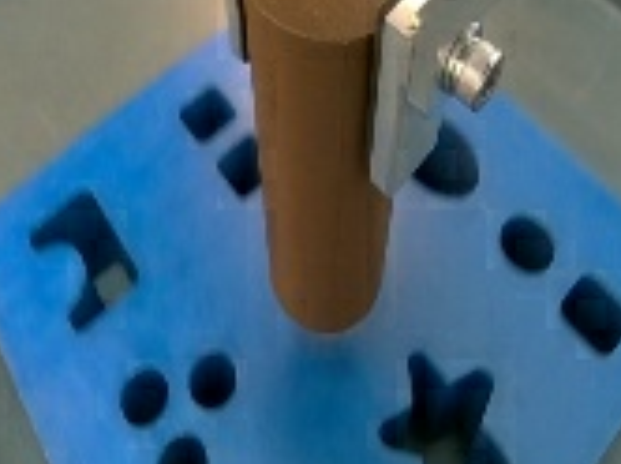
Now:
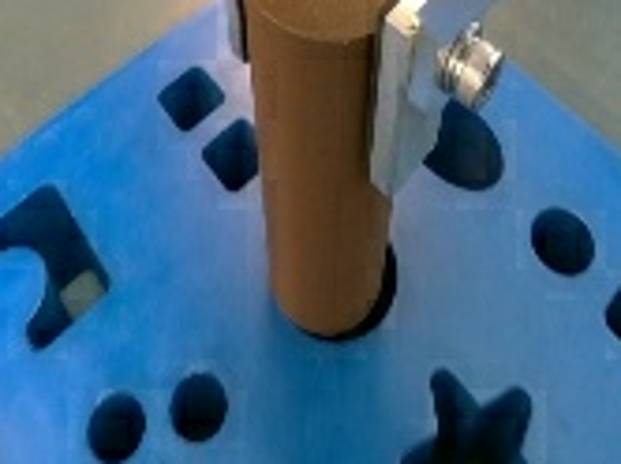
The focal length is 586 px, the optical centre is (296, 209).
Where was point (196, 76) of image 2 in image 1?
[212, 93]
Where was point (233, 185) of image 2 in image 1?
[243, 190]
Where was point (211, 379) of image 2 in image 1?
[223, 358]
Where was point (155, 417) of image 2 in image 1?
[176, 388]
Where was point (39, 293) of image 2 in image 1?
[78, 283]
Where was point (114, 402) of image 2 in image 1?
[142, 375]
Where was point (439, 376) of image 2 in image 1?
[415, 357]
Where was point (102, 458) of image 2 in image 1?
[133, 420]
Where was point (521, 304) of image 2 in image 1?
[489, 298]
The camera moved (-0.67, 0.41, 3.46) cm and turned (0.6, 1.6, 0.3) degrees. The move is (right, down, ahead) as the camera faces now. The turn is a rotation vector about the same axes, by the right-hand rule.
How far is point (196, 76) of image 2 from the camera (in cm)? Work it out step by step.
Same point in image 1: (212, 93)
Lens distortion: small, but non-square pixels can throw off triangulation
Depth by eye ≈ 25.8 cm
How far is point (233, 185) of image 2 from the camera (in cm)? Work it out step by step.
Same point in image 1: (243, 190)
Lens distortion: small
With the camera's turn undone = (243, 190) rotated by (-0.6, -1.6, -0.3) degrees = (226, 196)
Disparity in y = 196 - 185 = 11 px
Pixels from centre = 196 - 209 = -13 px
Depth = (focal length * move down - pixels from centre * move ahead) / disparity = (586 * 0.41 - (-13) * 3.46) / 11 = (240.26 - (-44.98)) / 11 = 285.24 / 11 = 25.9 cm
